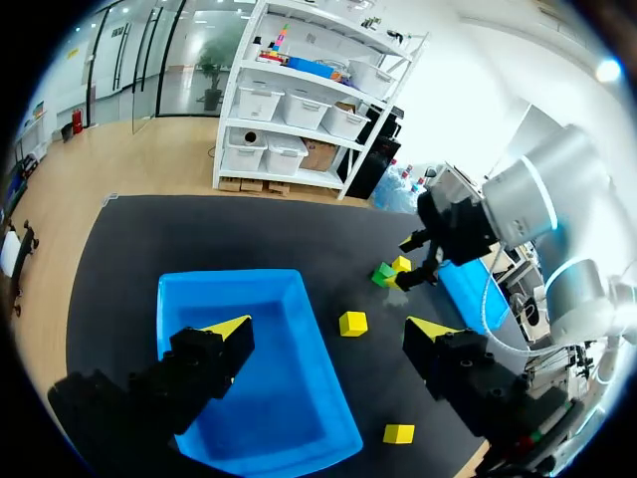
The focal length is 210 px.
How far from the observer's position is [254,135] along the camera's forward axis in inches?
47.58

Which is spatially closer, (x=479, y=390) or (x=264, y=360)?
(x=479, y=390)

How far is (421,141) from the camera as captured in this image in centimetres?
237.1

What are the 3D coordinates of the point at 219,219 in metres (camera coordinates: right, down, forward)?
(-0.195, -0.043, 0.340)

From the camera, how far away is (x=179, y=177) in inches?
52.60

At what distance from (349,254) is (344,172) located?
1568 mm

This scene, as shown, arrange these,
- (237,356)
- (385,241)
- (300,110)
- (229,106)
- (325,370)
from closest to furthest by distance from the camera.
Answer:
(237,356), (325,370), (385,241), (229,106), (300,110)

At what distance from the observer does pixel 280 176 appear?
1.519 meters

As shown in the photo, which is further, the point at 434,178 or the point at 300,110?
the point at 434,178

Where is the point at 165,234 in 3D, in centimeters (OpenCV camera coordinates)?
(-27.0, -1.5, 27.1)

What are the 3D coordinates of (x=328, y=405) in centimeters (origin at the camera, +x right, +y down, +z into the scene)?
(0.1, 18.5, 18.6)

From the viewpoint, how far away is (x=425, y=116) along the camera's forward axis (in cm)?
207.8

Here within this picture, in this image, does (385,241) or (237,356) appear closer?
(237,356)

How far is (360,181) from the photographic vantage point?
1.877 meters

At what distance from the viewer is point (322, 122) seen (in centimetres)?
144.6

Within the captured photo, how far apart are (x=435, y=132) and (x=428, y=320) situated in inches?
111.29

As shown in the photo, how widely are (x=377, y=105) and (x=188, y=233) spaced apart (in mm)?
1508

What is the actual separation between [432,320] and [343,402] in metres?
0.293

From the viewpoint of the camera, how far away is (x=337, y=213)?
1.610 ft

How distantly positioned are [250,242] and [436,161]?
316.3 cm

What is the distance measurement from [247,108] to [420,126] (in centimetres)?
213.8

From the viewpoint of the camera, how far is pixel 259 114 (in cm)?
110.4

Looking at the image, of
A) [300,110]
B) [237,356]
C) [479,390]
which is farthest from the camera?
[300,110]
